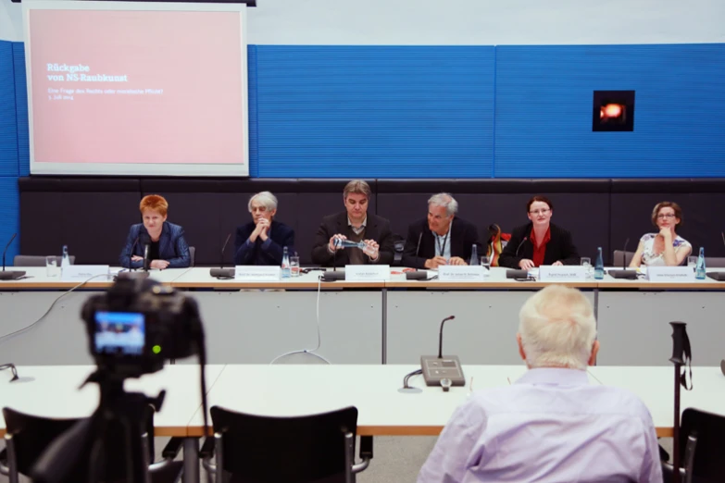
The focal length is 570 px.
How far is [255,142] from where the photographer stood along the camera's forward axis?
5.73m

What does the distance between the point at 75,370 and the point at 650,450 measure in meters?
1.89

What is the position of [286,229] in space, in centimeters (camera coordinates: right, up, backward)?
(-57, 9, -427)

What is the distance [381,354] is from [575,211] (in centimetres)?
318

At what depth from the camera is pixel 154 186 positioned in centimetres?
562

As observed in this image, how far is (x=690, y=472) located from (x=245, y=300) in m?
2.50

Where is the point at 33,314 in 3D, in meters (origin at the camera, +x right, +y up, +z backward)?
(-1.98, -0.44, -3.45)

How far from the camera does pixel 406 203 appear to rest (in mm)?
5715

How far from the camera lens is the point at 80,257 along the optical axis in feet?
18.7

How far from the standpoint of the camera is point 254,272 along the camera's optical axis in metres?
3.58

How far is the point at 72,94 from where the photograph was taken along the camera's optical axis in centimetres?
544

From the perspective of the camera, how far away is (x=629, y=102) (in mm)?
5652

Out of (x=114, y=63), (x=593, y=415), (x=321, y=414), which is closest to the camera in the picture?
(x=593, y=415)

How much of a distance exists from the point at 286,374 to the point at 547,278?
2103 mm

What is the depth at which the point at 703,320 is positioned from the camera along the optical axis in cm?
346

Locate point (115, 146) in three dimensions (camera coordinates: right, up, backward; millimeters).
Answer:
(-2391, 918, -5527)

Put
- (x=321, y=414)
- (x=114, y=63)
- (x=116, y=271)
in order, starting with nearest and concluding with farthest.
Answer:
1. (x=321, y=414)
2. (x=116, y=271)
3. (x=114, y=63)

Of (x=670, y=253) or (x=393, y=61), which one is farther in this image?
(x=393, y=61)

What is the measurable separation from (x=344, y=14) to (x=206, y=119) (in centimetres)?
182

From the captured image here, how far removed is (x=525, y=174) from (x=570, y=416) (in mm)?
4845

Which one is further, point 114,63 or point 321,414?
point 114,63

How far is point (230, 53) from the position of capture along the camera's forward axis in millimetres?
5434

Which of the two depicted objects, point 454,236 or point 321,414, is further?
point 454,236
